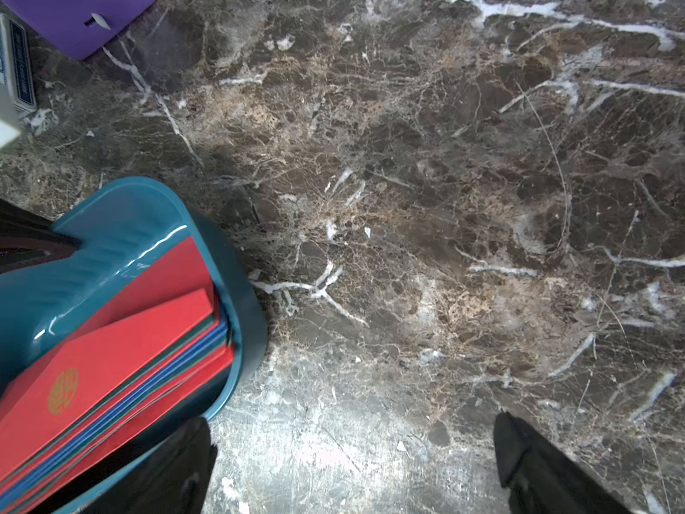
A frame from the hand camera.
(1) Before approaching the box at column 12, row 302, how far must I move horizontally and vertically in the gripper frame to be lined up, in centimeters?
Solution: left 27.5, then down 4.1
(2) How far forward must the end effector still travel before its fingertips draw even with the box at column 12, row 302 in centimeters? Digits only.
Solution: 12.9
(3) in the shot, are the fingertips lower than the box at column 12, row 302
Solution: yes
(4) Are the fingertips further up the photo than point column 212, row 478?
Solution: yes
